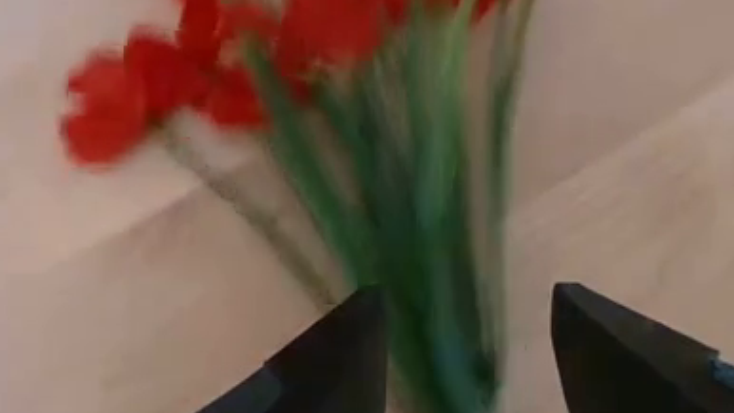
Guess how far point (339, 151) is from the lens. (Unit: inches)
6.5 inches
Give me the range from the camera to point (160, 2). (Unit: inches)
6.7 inches
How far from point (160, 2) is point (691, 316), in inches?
6.8 inches
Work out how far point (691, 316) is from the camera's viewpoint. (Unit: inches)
6.8 inches
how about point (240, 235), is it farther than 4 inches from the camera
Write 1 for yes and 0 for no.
1
